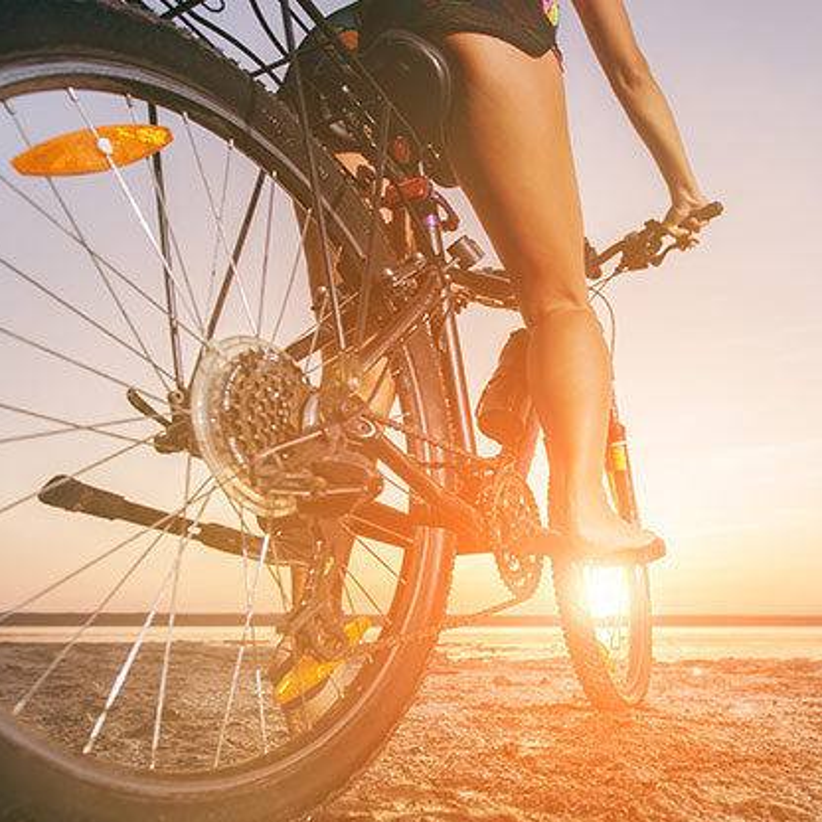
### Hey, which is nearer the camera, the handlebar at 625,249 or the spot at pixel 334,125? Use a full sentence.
Comparing the handlebar at 625,249 with the spot at pixel 334,125, the nearer to the camera is the spot at pixel 334,125.

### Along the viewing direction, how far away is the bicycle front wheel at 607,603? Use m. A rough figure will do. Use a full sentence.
The depth of the bicycle front wheel at 607,603 is 2.1 m.

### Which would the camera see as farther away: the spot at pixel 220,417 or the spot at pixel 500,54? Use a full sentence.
Of the spot at pixel 220,417 and the spot at pixel 500,54, the camera is farther from the spot at pixel 500,54.

